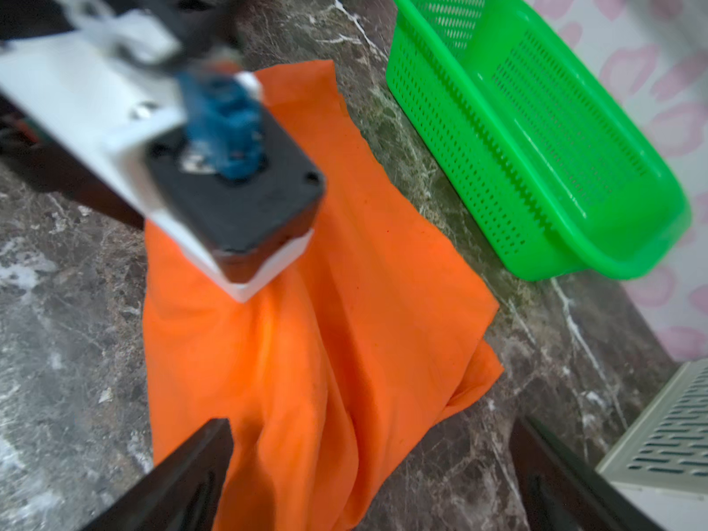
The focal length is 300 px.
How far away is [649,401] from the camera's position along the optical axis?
1.028 feet

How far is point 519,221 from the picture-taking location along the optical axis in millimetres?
274

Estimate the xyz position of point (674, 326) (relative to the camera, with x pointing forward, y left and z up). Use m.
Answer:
(0.377, -0.431, -0.076)

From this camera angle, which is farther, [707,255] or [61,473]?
[707,255]

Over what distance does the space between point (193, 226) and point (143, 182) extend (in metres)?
0.02

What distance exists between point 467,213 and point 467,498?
254 millimetres

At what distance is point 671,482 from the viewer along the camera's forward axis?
0.20 meters

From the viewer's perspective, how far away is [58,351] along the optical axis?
17.8 cm

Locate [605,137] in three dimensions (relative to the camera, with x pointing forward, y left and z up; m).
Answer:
(0.368, -0.326, 0.154)

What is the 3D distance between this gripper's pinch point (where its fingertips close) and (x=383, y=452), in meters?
0.10

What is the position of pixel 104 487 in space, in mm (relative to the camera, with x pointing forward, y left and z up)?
(161, 130, -108)

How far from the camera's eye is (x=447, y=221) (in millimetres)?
323

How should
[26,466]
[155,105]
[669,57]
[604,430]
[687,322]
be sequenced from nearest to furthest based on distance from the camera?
[155,105] < [26,466] < [604,430] < [669,57] < [687,322]

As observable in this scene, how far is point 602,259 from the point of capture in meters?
0.22

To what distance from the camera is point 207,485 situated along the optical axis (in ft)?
0.22

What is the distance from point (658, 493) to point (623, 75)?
0.43 metres

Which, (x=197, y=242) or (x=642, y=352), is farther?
(x=642, y=352)

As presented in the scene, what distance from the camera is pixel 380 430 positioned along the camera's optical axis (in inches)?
7.19

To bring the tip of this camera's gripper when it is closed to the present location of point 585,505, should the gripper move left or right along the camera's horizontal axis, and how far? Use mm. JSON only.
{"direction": "right", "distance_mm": 40}

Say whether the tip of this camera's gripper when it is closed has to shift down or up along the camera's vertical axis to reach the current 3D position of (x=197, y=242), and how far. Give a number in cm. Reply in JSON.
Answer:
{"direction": "up", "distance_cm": 5.6}

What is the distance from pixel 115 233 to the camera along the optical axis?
0.697ft

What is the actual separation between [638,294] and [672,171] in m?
0.15

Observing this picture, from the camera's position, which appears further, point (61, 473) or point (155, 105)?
point (61, 473)

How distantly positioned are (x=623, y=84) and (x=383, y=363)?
1.500 ft

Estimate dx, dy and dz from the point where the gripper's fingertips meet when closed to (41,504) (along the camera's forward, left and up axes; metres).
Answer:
(0.057, 0.157, -0.058)

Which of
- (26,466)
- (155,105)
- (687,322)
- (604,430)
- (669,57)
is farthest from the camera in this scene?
(687,322)

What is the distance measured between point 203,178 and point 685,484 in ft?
1.11
